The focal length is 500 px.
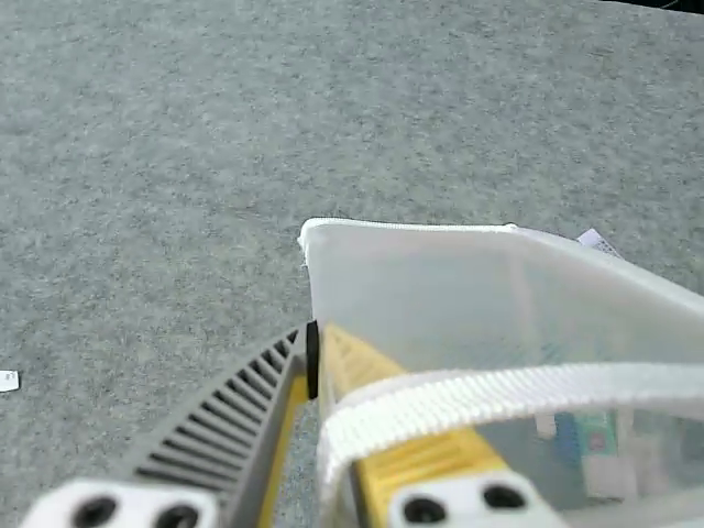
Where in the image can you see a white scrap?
[7,380]

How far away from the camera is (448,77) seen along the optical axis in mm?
424

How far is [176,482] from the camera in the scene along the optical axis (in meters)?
0.079

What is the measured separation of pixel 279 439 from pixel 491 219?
291 millimetres

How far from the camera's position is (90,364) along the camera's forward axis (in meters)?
0.316

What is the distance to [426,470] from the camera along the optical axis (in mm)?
86

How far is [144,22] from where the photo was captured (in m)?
0.491

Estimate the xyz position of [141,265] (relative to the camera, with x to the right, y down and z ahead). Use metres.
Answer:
(-0.144, -0.001, 0.345)

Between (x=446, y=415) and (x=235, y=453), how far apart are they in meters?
0.039

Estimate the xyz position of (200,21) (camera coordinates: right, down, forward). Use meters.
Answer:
(-0.146, -0.241, 0.490)

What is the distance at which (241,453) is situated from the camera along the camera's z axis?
0.283 feet

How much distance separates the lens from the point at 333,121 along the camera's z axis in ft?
1.332

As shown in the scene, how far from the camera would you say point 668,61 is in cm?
42.2

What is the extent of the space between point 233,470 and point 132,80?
0.451m

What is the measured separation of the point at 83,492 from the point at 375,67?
425 mm

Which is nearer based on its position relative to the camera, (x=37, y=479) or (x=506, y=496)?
(x=506, y=496)

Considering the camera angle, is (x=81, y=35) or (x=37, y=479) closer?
(x=37, y=479)

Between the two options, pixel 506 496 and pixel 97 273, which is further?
pixel 97 273
